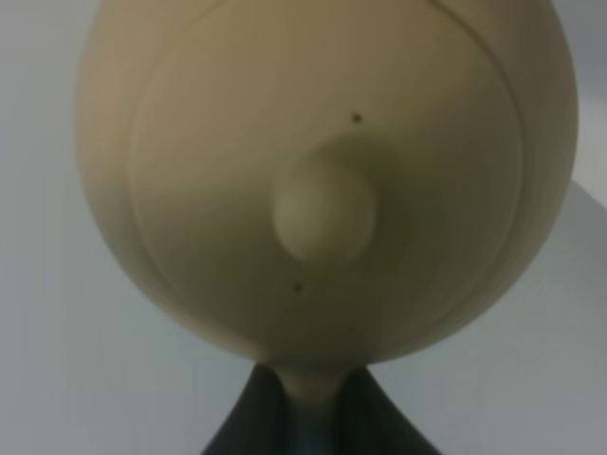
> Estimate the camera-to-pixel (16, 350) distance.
~0.217 m
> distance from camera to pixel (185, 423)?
~0.226 m
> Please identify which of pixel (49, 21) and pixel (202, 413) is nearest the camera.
pixel (49, 21)
